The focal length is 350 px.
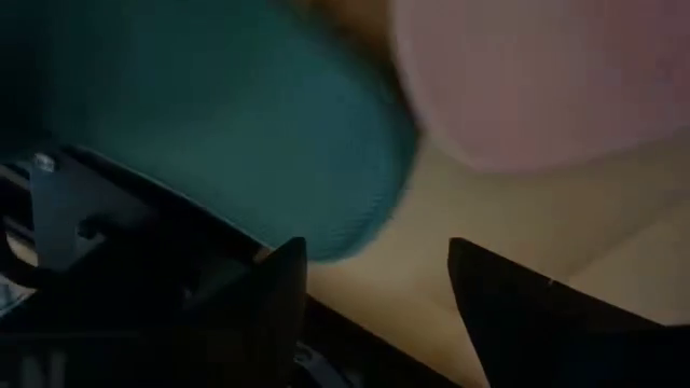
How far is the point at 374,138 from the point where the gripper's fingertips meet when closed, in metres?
0.05

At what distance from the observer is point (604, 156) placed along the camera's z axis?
0.13 m

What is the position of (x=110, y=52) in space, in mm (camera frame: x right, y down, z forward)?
(-99, -61, 144)

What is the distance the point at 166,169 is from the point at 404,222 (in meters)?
0.12

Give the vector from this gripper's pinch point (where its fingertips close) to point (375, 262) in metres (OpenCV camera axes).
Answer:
(0.005, 0.015, 0.075)

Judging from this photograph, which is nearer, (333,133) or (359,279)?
(333,133)

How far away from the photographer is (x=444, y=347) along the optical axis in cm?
20.7

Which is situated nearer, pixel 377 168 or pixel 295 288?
pixel 295 288

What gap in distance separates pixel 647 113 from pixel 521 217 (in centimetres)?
5.6

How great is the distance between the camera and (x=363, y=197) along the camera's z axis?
0.496 feet

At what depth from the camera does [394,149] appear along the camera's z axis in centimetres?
13.7

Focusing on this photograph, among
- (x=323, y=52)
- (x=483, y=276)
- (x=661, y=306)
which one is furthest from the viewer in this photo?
(x=661, y=306)

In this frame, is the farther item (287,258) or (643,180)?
(643,180)

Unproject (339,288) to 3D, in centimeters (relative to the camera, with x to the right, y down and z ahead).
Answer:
(-0.5, 5.3, 20.1)

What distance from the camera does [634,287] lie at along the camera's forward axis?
0.508 ft

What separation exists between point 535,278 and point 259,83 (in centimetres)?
11.4

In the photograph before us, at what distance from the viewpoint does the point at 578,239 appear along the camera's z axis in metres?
0.15

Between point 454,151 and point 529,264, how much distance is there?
0.07 metres

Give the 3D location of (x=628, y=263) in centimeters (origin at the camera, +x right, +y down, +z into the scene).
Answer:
(12.2, 2.9, 15.0)

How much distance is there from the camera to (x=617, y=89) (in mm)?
117

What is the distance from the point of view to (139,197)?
0.17 meters

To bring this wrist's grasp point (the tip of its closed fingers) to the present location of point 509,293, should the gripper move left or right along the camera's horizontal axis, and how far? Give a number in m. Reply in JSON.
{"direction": "right", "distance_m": 0.024}

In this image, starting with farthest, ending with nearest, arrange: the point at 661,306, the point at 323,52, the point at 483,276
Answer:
the point at 661,306 > the point at 323,52 > the point at 483,276

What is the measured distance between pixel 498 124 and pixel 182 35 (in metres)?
0.13

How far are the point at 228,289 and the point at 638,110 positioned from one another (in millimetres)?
141

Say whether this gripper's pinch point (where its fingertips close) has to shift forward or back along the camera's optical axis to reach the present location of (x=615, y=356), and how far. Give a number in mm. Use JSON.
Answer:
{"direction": "back", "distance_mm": 61}

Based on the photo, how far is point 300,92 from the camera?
0.13 m
